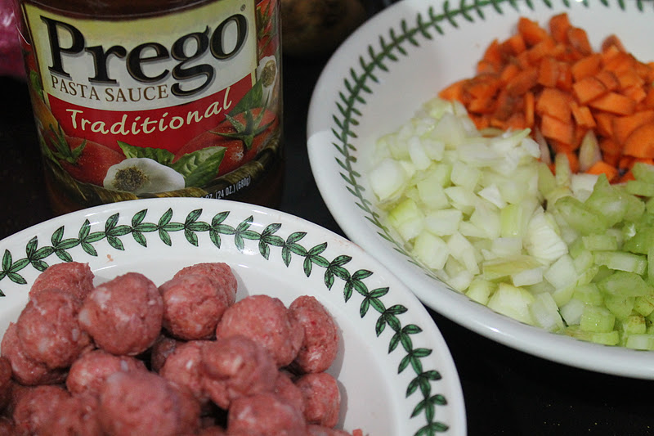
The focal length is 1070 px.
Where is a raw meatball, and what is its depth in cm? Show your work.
Position in the image: (264, 326)
Edge pixels: (228, 308), (301, 344)
Span in pixels = √((301 - 228)² + (344 - 308)²) = 81 px
Real span ≈ 2.3 cm
Distance from the camera = focal length · real span / span in pixels = 1070 · 2.3 / 81 = 30.4 cm
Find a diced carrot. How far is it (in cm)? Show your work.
Position in the image: (614, 104)
Edge pixels: (589, 101), (635, 106)
Span in pixels = √((635 - 589)² + (106 - 101)²) = 46 px
Real span ≈ 1.8 cm
Distance from the camera = focal length · real span / span in pixels = 1070 · 1.8 / 46 = 41.9 cm
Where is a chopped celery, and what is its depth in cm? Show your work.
Position in the image: (580, 216)
Edge pixels: (557, 201), (605, 230)
Span in pixels = √((605 - 557)² + (230 - 201)²) = 56 px
Real span ≈ 2.0 cm
Distance from the camera = focal length · real span / span in pixels = 1070 · 2.0 / 56 = 38.2 cm
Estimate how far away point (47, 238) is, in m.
0.34
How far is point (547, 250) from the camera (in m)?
0.38
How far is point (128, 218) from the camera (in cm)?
34.4
